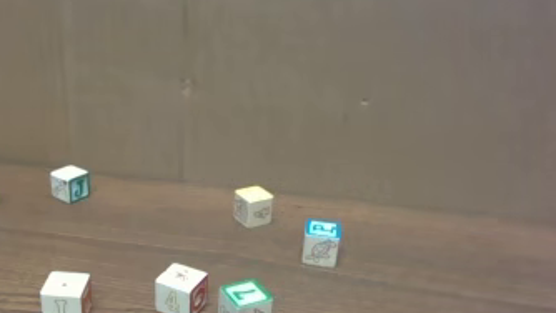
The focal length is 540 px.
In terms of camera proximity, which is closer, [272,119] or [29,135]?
[272,119]

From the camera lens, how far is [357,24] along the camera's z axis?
1.850ft

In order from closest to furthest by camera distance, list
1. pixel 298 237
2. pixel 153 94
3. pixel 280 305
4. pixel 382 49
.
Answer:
pixel 280 305 < pixel 298 237 < pixel 382 49 < pixel 153 94

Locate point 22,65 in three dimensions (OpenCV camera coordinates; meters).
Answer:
(-0.303, -0.111, 0.613)

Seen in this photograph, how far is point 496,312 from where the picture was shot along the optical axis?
0.45m

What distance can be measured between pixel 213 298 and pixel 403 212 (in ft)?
0.88

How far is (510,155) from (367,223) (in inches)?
6.17

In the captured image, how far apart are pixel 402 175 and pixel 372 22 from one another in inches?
6.46

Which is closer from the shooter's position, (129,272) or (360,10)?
(129,272)

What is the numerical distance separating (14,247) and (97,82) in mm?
227

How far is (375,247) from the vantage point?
533 millimetres

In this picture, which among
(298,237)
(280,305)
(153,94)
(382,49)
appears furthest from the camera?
(153,94)

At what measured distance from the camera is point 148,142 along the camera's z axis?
2.061ft

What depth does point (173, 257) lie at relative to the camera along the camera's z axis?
0.48 m

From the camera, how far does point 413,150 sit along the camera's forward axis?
0.60 m

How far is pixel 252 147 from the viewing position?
2.030 ft

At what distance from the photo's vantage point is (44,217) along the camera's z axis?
52.2 centimetres

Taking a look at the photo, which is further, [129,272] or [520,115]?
[520,115]

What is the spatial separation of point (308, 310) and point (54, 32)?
41.9 centimetres

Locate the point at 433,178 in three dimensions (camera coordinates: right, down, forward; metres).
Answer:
(0.161, 0.026, 0.613)

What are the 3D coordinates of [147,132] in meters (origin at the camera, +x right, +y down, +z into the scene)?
(-0.153, -0.029, 0.624)

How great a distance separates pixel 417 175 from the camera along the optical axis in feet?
2.01

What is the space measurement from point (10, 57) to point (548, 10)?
55.6cm
